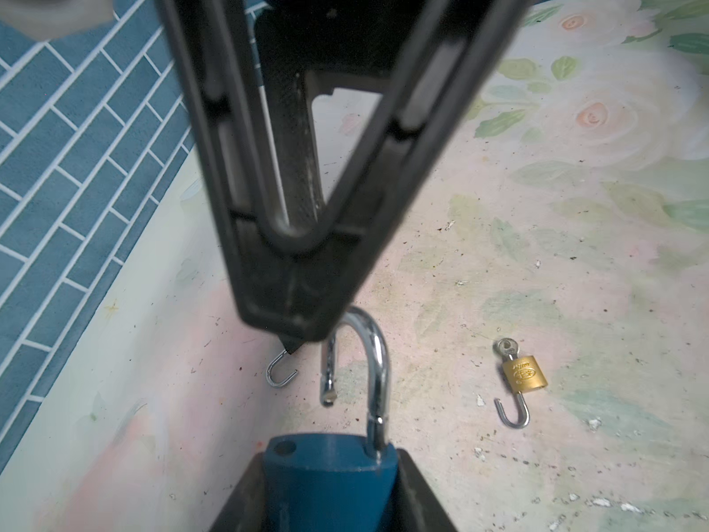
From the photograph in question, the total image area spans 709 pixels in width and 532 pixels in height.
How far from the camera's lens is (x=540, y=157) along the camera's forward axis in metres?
0.307

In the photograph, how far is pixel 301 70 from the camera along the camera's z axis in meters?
0.088

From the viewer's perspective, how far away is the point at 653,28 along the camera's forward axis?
13.56 inches

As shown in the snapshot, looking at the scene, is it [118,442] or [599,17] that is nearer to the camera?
[118,442]

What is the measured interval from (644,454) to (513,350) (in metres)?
0.080

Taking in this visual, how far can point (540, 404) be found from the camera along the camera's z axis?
0.205 m

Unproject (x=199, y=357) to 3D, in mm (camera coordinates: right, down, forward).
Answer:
(-173, 96, 313)

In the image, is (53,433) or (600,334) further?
(53,433)

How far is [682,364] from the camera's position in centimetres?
19.6

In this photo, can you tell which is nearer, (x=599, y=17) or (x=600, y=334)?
(x=600, y=334)

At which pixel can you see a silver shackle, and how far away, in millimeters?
(377, 364), 88 millimeters

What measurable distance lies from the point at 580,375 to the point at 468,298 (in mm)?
85

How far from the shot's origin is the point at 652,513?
0.544 feet

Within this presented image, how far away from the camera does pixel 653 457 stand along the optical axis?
178 mm

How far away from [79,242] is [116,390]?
0.783 feet

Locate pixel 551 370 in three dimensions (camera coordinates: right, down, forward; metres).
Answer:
(0.134, 0.068, 0.213)

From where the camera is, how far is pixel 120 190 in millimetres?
478

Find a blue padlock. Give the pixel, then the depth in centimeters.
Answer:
(329, 480), 7.5 centimeters

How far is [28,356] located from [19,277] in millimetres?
103
